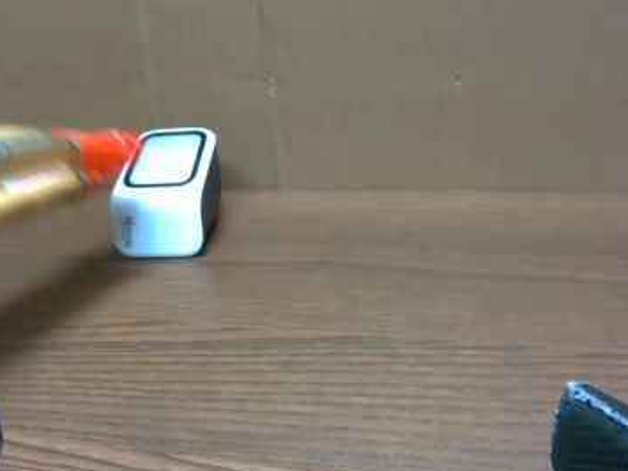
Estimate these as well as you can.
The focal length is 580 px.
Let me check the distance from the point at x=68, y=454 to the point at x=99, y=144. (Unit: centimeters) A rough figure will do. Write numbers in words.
Twenty-seven centimetres.
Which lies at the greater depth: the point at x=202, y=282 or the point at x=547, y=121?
The point at x=547, y=121.
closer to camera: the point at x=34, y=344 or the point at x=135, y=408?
The point at x=135, y=408.
